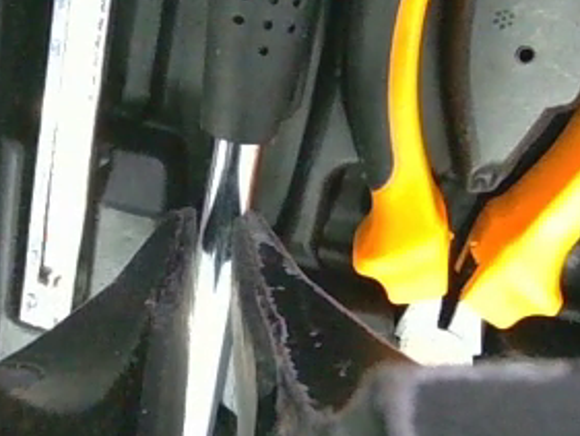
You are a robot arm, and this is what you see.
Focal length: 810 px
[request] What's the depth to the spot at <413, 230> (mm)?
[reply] 152 millimetres
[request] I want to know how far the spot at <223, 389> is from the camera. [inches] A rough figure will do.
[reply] 7 inches
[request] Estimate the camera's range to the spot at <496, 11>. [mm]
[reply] 138 millimetres
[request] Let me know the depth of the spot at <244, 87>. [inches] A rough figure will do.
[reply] 5 inches
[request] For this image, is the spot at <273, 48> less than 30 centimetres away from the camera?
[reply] Yep
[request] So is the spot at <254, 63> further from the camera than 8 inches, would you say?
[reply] Nope
